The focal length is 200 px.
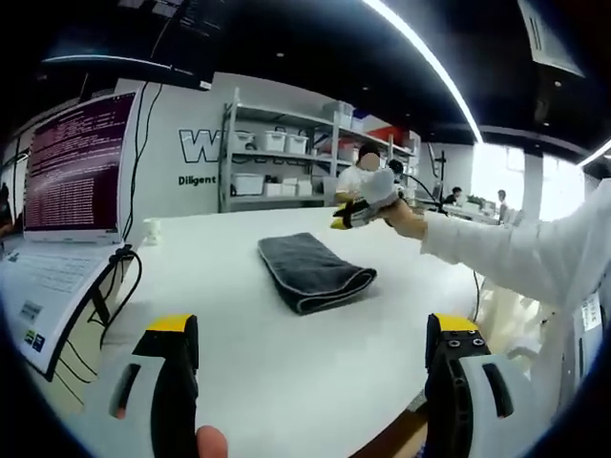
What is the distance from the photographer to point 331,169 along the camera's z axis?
2.841 metres

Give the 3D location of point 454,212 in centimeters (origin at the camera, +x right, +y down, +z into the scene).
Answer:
(244.5, -27.1, 275.6)

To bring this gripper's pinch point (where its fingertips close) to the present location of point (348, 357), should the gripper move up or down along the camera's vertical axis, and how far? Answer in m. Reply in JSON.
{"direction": "down", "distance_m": 0.122}

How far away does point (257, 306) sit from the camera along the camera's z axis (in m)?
0.329

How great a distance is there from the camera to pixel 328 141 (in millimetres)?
3333

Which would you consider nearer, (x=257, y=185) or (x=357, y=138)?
(x=257, y=185)

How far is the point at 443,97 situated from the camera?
272.9cm

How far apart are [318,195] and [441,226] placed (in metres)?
2.729

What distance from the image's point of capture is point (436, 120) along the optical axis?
3829mm

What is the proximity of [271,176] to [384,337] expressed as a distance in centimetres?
301.1

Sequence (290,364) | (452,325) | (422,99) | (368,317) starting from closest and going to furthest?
(452,325)
(290,364)
(368,317)
(422,99)

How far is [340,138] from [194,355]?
155.17 inches

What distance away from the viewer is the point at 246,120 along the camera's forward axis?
8.221ft

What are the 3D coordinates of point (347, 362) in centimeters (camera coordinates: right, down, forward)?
(4.9, 17.5, 21.9)

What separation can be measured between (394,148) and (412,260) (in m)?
4.063

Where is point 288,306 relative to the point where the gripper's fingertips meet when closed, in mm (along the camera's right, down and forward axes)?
(-34, 88, 214)

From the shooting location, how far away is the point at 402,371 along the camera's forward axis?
19.2cm

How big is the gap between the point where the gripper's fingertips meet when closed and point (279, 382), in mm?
145

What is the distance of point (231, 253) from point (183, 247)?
7.02 inches

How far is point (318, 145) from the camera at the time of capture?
3.353 meters

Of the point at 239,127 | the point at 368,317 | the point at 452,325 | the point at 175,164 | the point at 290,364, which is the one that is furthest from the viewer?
the point at 239,127

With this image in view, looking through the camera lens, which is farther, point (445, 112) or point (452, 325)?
point (445, 112)

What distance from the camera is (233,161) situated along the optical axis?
8.564 ft

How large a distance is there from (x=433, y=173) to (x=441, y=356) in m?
2.441

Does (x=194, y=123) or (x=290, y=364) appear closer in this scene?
(x=290, y=364)

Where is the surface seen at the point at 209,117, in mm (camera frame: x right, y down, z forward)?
(-1375, -1520, 2231)

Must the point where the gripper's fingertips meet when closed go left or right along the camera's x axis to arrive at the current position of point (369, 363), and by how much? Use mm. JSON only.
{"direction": "right", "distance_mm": 82}
